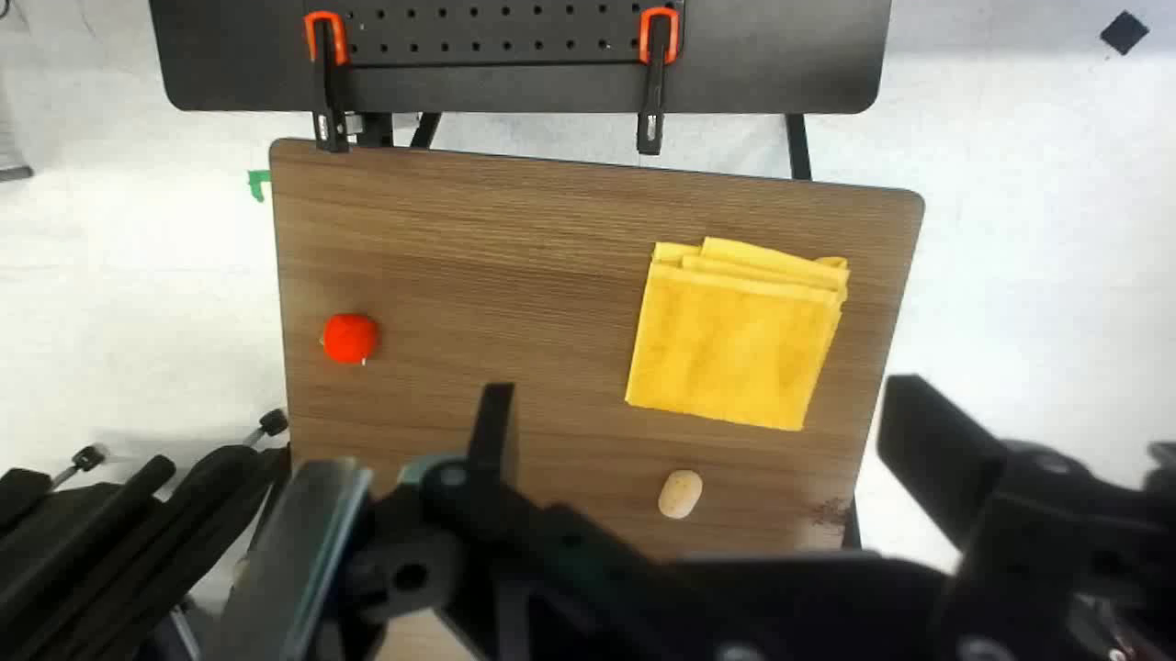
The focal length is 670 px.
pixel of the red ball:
column 350, row 340
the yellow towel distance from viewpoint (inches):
26.7
